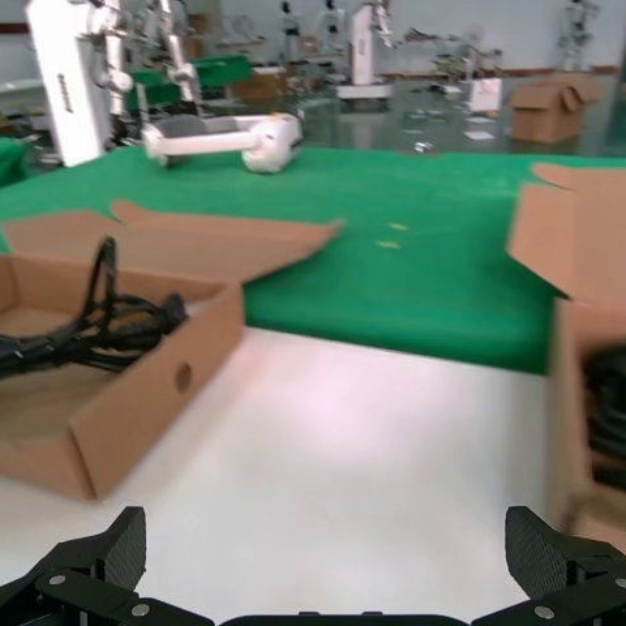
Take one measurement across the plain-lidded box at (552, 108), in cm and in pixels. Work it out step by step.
Actual size ≈ 53.3 cm
Edges: (513, 108), (586, 108)
Size in the image = 586 - 513 = 73 px
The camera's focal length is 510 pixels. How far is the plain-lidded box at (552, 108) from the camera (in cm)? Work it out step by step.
Depth = focal length · actual size / size in the image = 510 · 53.3 / 73 = 372.4 cm
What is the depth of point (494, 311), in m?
0.393
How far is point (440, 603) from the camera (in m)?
0.212
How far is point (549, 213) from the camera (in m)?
0.414
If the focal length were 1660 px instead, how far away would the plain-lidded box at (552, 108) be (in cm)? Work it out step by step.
Depth = focal length · actual size / size in the image = 1660 · 53.3 / 73 = 1212.0 cm
